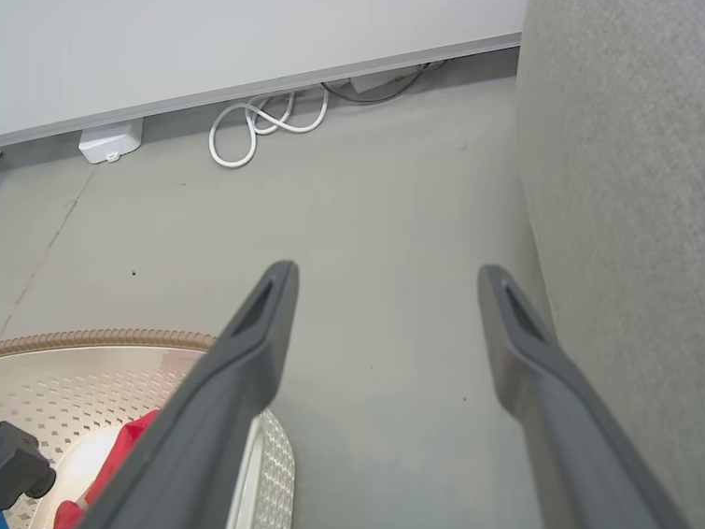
Q: Depth to the pale wall panel near (x=171, y=5), please. Use cm.
A: 59.7 centimeters
Q: Which one is more in the foreground, the point at (x=480, y=225) or the point at (x=398, y=465)?
A: the point at (x=398, y=465)
Q: Work out whether the point at (x=455, y=66) or the point at (x=613, y=134) is the more distant one.
A: the point at (x=455, y=66)
Q: Could you estimate how far the point at (x=386, y=364) is from the camera (cm)?
A: 45.8 centimeters
Q: What's the distance to the point at (x=1, y=25) from the camera position (cm)?
A: 62.2 centimeters
Q: What's the range from the camera to the point at (x=153, y=460) (cm)?
A: 6.3 centimeters
